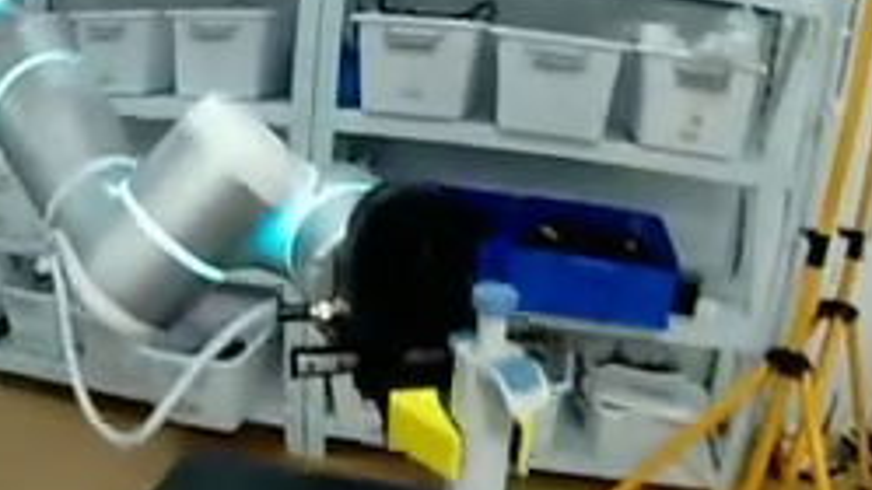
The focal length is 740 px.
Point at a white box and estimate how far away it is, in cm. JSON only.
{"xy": [555, 78], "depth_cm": 153.5}
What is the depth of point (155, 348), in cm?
187.8
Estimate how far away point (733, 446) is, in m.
1.893
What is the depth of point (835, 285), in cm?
184.9
